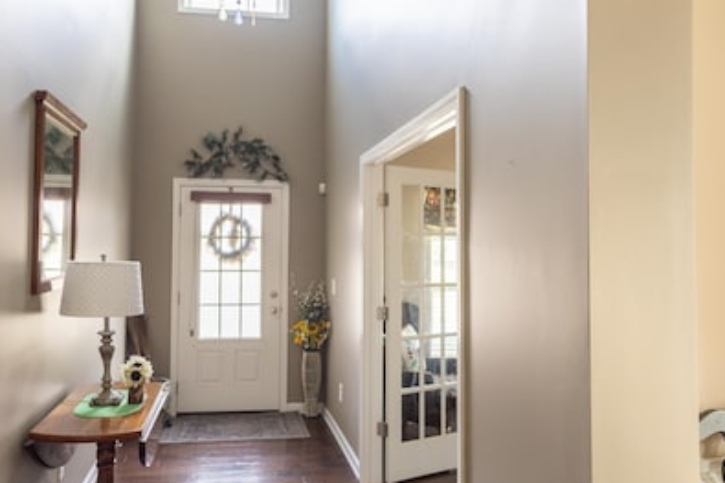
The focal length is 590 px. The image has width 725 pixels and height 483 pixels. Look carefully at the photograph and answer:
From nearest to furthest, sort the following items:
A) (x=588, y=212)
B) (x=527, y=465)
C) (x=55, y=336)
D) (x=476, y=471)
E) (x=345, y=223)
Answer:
1. (x=588, y=212)
2. (x=527, y=465)
3. (x=476, y=471)
4. (x=55, y=336)
5. (x=345, y=223)

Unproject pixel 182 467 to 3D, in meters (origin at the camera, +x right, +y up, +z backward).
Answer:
(-1.22, -1.52, -3.89)

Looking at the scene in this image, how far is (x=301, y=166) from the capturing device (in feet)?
18.1

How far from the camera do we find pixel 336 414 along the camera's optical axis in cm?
469

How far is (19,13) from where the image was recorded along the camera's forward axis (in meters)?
2.27

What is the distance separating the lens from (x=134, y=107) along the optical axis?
5123 millimetres

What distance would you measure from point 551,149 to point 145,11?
15.8ft

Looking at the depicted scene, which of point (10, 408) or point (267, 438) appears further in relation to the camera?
point (267, 438)

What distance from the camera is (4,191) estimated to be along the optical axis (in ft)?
7.00

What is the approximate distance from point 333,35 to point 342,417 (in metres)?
3.29

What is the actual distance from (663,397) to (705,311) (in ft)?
1.79

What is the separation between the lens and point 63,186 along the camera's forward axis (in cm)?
282

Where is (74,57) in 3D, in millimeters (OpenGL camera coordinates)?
(-1638, 1043, -3142)

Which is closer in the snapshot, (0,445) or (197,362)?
(0,445)

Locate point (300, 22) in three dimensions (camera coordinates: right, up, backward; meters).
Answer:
(-0.62, 2.12, -5.58)

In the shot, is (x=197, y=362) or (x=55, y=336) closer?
(x=55, y=336)

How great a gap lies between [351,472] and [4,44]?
318 cm

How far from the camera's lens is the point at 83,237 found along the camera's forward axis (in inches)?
131

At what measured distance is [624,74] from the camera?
1.44 metres

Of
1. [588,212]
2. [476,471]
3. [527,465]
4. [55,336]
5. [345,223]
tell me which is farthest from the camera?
[345,223]

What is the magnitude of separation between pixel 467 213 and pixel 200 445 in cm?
318

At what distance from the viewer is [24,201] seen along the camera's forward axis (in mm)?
2351

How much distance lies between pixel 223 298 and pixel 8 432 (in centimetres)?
317
